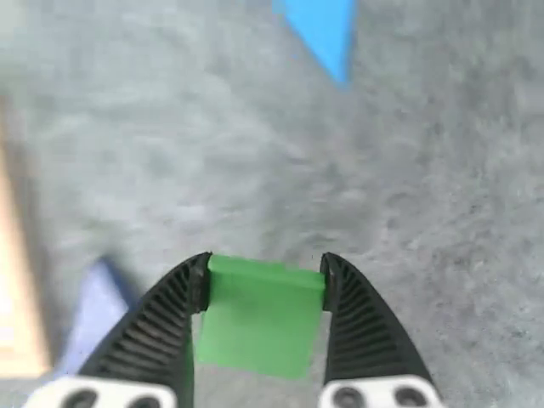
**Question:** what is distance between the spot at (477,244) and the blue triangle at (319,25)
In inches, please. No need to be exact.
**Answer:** 4 in

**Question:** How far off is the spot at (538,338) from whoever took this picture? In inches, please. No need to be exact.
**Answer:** 7 in

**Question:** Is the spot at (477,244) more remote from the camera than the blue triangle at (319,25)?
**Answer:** yep

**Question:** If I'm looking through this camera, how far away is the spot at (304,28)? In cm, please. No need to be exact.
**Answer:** 13 cm

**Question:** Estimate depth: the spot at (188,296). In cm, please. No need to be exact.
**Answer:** 10 cm

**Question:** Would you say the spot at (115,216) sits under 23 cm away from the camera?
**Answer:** yep

